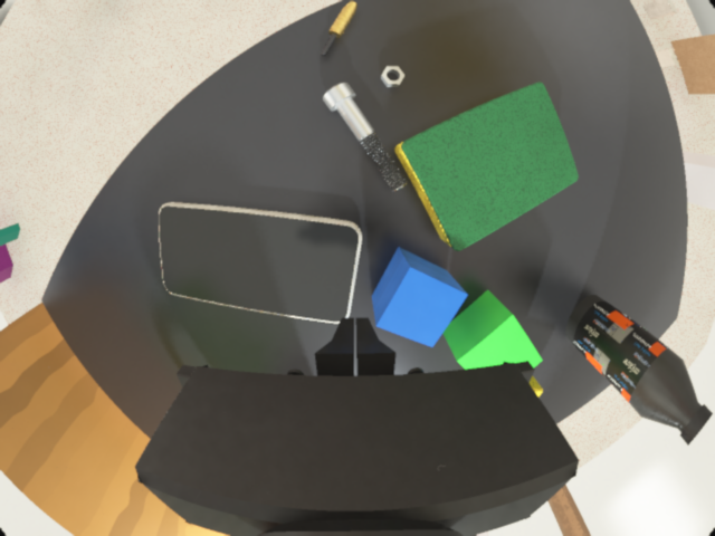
the plug seen at column 340, row 25 to the bottle seen at column 635, row 365 straight line:
326 millimetres
measured distance the phone seen at column 259, row 259 to the bolt seen at column 363, row 132:
108 millimetres
camera range to the bottle seen at column 635, row 365:
126 millimetres
distance from camera to the block seen at column 416, row 298:
157 millimetres
